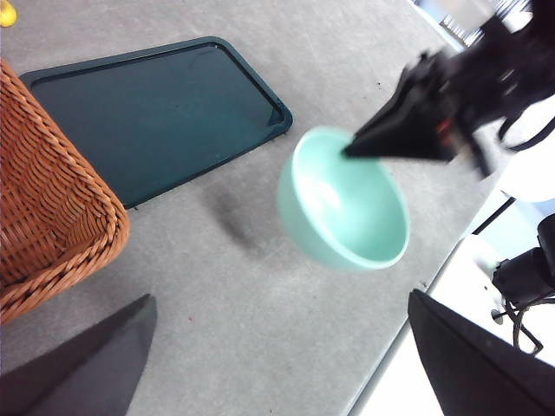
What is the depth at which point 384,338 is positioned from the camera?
40.3 centimetres

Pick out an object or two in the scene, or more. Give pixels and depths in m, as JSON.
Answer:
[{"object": "flat dark tray", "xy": [148, 113], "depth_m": 0.412}, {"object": "basket", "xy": [43, 199], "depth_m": 0.297}]

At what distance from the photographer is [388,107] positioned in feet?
1.117

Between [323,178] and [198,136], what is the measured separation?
0.145 metres

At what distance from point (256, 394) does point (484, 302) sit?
33.0cm

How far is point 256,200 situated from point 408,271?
201 mm

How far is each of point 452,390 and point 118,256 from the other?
0.289 metres

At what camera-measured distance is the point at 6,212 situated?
29.5cm

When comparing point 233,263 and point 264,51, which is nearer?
point 233,263

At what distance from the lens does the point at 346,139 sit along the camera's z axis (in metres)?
0.365

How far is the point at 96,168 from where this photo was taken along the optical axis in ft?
1.158

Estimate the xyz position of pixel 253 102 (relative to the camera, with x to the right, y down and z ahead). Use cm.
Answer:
(-3.8, -13.3, 49.3)

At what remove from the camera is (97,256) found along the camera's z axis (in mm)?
255

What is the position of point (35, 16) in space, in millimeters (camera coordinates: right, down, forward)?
(-261, -201, 412)

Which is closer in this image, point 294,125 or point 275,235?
point 275,235

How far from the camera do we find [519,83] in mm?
284

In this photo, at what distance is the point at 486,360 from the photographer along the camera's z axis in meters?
0.081

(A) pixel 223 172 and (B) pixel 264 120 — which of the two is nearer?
(A) pixel 223 172
